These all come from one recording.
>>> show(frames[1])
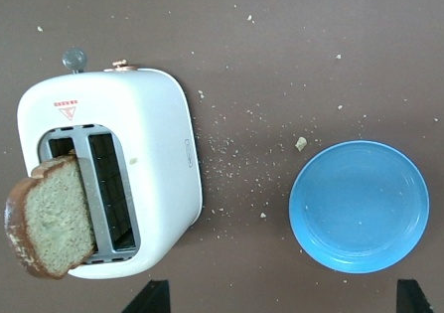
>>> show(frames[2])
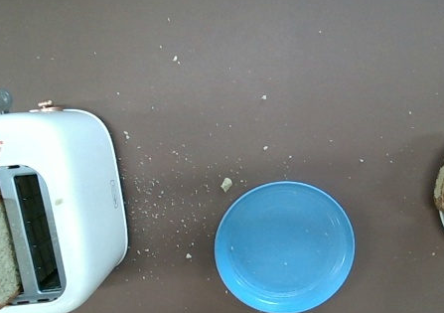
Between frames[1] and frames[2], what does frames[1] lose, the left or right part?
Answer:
right
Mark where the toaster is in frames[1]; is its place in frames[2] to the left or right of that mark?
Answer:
left
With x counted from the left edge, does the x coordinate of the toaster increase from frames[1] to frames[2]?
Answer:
no
